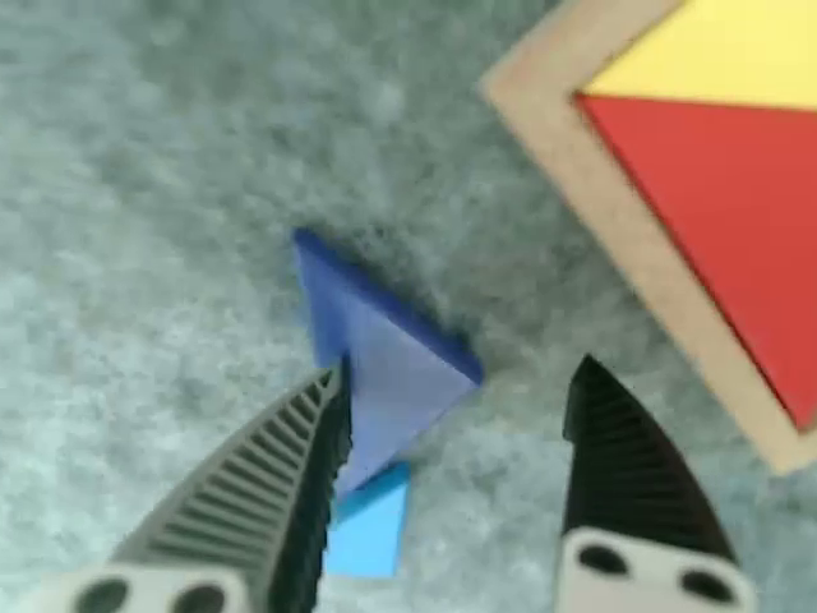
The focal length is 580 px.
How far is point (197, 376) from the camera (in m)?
0.13
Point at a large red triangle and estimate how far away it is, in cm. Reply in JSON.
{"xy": [724, 173], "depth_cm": 10.0}
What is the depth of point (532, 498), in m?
0.15
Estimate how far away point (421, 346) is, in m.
0.11
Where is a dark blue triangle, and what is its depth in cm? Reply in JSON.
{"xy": [412, 370], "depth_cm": 11.6}
